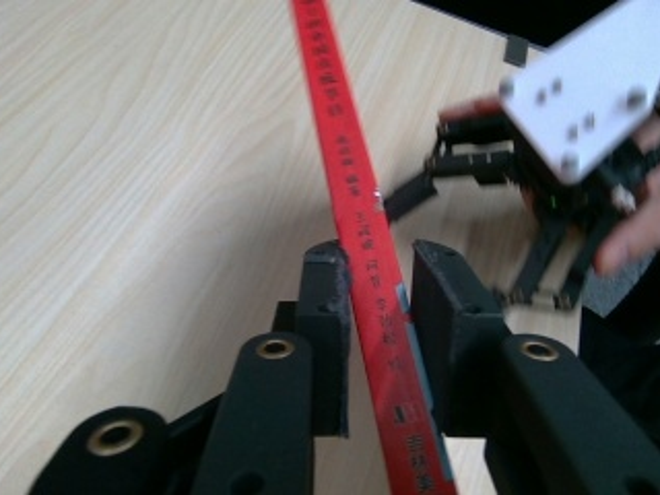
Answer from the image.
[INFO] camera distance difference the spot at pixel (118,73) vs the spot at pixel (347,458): 4 in.
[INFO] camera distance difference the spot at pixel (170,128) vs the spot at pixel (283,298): 2 in.
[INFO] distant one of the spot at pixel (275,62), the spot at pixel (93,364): The spot at pixel (275,62).
